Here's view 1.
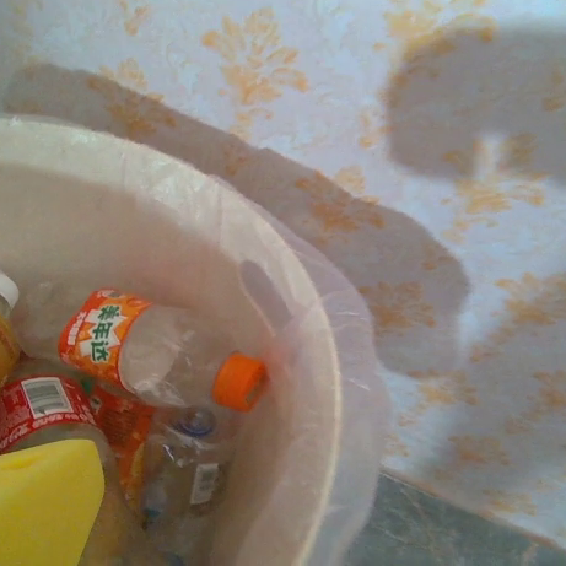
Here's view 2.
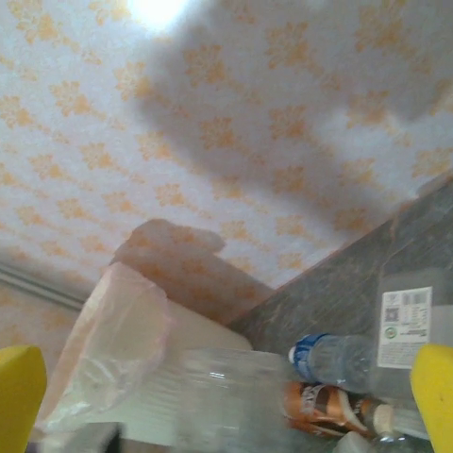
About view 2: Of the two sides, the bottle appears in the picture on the right.
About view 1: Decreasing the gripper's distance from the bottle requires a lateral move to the left.
